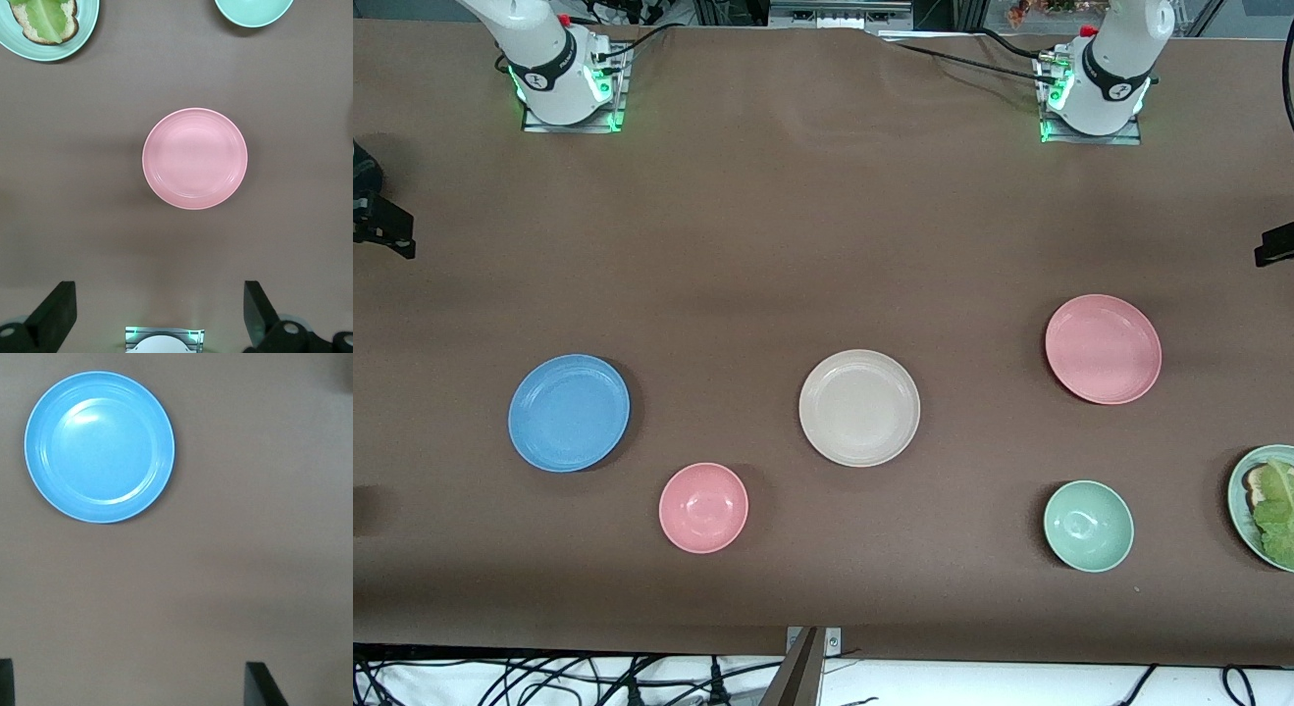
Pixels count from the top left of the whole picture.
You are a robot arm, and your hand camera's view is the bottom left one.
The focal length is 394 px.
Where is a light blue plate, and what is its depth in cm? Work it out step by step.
Pixel: (100, 446)
Edges: (99, 371), (99, 523)
Size in the image = 523 - 371 = 152 px
Physical size ≈ 20.2 cm
Depth = focal length × physical size / size in the image = 394 × 20.2 / 152 = 52.4 cm
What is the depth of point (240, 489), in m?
0.558
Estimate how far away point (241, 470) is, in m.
0.553
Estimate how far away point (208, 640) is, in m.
0.602
